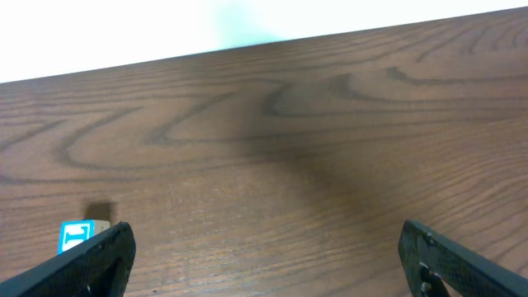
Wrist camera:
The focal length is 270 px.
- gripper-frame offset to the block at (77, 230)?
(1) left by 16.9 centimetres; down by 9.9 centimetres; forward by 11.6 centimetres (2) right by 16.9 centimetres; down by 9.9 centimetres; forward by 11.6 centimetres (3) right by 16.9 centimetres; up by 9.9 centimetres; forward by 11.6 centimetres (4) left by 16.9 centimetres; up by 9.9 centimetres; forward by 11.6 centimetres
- 1
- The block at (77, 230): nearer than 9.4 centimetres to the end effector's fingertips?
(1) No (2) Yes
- 1
